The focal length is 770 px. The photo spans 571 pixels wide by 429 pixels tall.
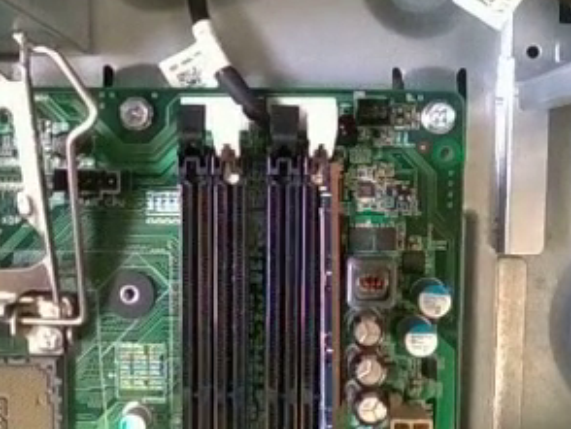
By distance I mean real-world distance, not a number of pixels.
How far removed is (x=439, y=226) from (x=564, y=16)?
59 millimetres

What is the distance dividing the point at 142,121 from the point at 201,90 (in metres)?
0.016

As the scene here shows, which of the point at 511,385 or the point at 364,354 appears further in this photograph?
the point at 511,385

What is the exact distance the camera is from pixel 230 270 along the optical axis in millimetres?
182

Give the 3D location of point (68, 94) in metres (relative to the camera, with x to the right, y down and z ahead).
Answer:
(-0.051, -0.028, 0.181)

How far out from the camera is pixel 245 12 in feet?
0.631

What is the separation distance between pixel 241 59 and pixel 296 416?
3.47 inches

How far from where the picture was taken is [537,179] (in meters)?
0.190

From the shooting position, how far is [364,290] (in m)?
0.180

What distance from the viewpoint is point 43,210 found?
0.554 feet

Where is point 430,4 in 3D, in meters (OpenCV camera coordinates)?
(0.036, -0.053, 0.194)

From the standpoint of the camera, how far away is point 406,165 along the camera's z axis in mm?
186

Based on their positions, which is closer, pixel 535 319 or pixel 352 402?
pixel 352 402

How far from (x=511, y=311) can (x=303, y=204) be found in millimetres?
66

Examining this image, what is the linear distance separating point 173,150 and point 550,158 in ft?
0.316

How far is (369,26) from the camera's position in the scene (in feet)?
0.636

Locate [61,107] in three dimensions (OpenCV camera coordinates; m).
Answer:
(-0.053, -0.025, 0.181)

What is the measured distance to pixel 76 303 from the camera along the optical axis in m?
0.184

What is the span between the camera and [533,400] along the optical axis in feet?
0.668

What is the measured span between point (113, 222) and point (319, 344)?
58 mm
